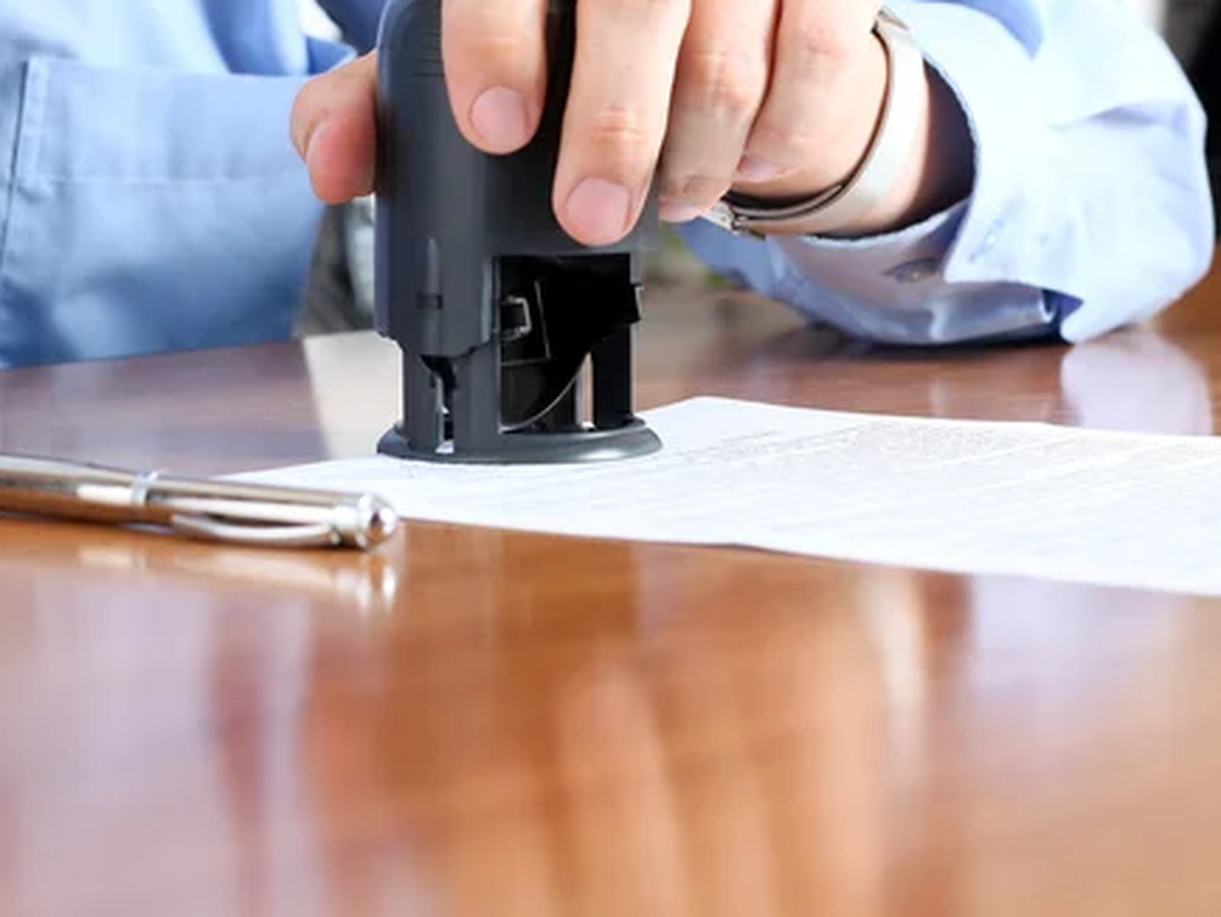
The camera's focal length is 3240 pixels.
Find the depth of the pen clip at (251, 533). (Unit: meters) 0.643 meters.
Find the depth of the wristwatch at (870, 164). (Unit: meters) 0.892 meters.
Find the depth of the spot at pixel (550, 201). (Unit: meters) 0.719 meters.
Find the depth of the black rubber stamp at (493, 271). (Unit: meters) 0.725 meters.
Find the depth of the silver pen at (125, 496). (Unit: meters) 0.657 meters.
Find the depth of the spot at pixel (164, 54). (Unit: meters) 1.114 meters.
